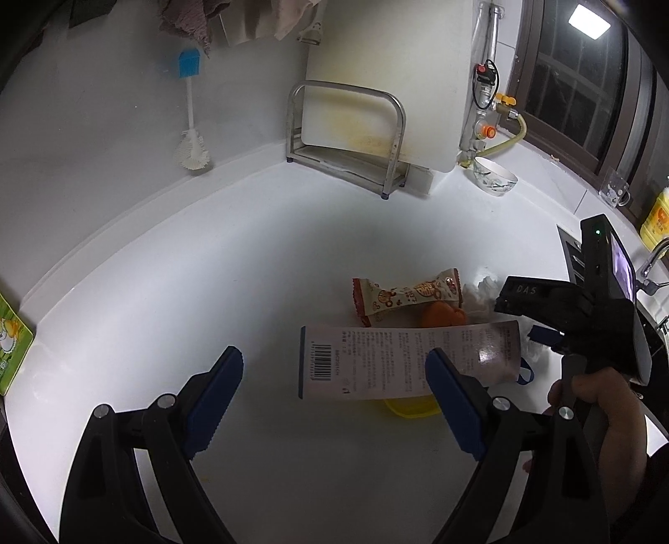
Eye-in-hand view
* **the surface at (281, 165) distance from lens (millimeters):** 445
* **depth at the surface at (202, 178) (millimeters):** 333
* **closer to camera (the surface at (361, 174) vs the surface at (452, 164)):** surface at (452, 164)
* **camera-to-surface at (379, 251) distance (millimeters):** 304
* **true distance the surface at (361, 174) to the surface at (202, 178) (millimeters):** 257
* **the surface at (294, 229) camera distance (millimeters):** 316
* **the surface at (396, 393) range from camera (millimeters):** 168
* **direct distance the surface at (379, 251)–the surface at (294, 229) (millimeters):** 109
